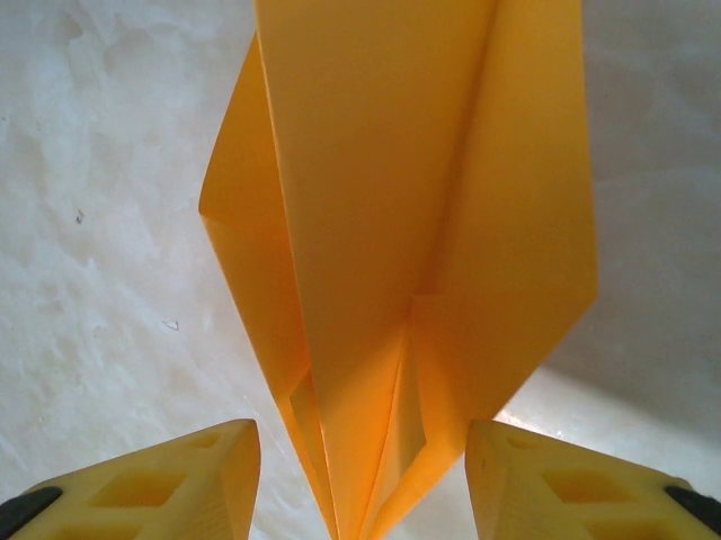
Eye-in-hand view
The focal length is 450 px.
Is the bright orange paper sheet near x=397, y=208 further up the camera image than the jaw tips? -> yes
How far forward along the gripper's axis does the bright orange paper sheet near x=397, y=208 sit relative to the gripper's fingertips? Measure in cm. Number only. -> 0.9
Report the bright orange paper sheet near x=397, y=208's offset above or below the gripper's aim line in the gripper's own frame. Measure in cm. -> up by 4.8
